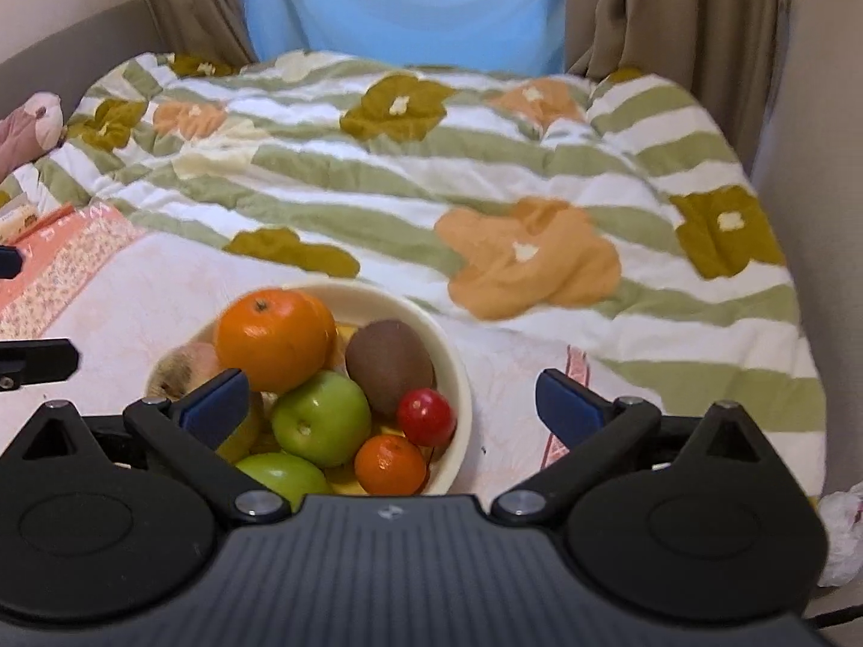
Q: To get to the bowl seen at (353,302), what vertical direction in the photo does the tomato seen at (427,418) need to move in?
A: up
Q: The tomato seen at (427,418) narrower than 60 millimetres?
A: Yes.
